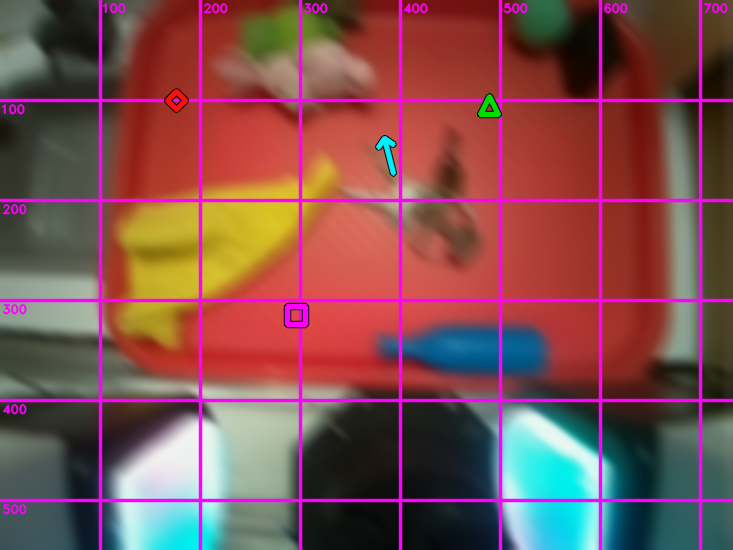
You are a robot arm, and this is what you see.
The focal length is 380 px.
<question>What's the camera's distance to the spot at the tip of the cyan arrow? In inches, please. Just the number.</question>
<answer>11.0</answer>
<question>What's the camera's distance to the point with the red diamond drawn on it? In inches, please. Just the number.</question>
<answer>11.3</answer>
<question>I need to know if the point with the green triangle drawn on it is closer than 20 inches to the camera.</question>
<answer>yes</answer>
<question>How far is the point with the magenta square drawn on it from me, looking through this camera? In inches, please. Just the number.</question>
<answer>10.7</answer>
